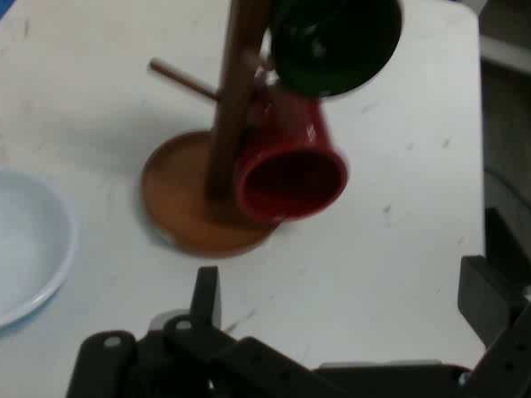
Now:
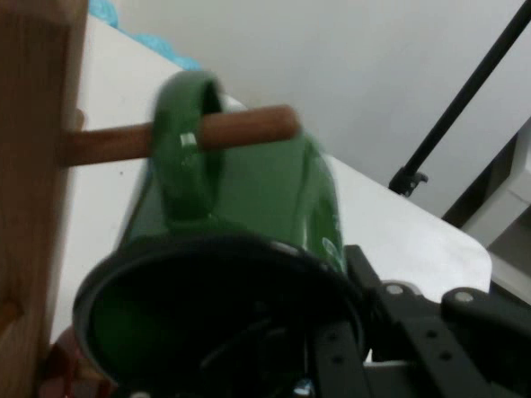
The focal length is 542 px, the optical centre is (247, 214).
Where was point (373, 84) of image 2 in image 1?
out of view
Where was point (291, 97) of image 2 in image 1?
out of view
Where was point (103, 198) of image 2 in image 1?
[191, 47]
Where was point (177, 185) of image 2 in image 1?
out of view
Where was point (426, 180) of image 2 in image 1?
out of view
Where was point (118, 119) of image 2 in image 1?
out of view
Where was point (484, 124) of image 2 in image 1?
out of view
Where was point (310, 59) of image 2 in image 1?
out of view
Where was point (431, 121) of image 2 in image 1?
out of view
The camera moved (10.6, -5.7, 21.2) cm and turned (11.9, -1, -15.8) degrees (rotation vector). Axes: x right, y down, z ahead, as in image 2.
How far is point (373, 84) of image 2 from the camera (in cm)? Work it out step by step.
Match in image 1: out of view, so can't triangulate
Depth by eye ≈ 101.5 cm
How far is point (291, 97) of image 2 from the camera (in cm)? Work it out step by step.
Match in image 1: out of view, so can't triangulate
Depth by eye ≈ 107.9 cm
